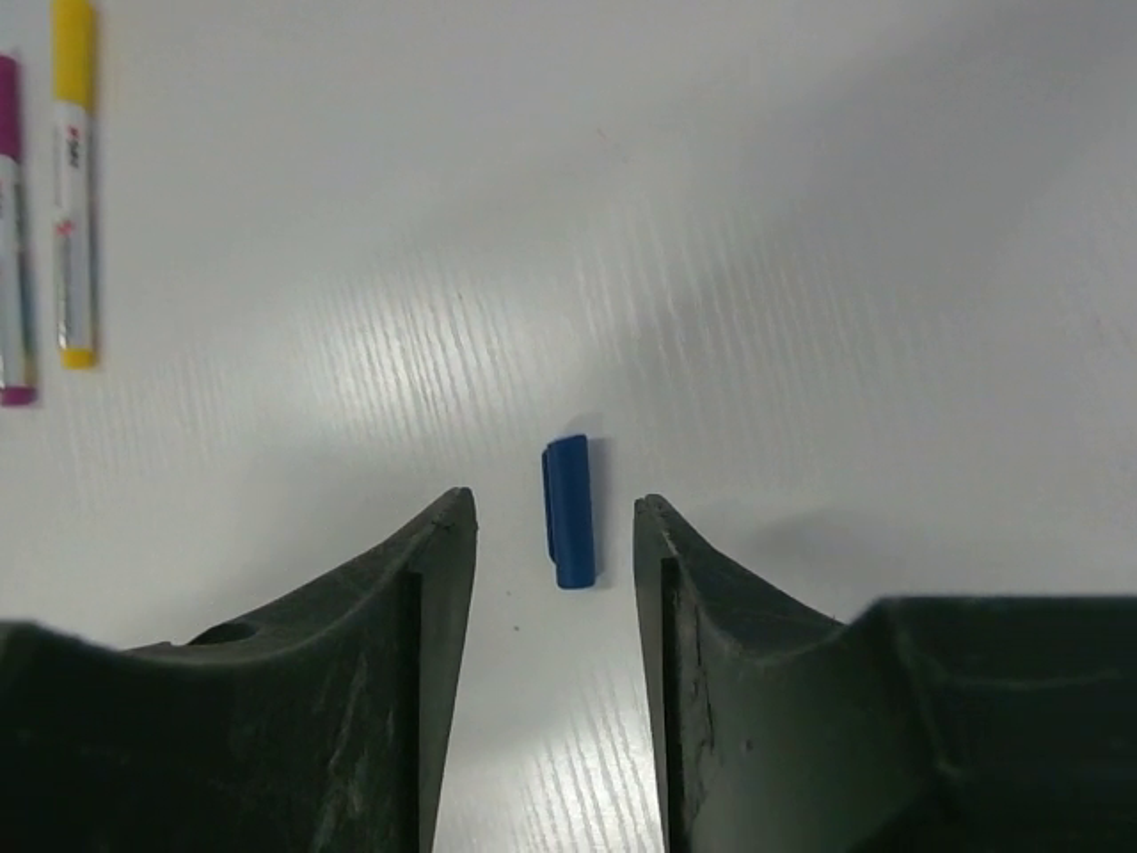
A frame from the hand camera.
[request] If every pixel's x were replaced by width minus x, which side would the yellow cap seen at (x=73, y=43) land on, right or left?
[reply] Right.
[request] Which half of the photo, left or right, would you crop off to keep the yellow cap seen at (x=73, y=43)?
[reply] Right.
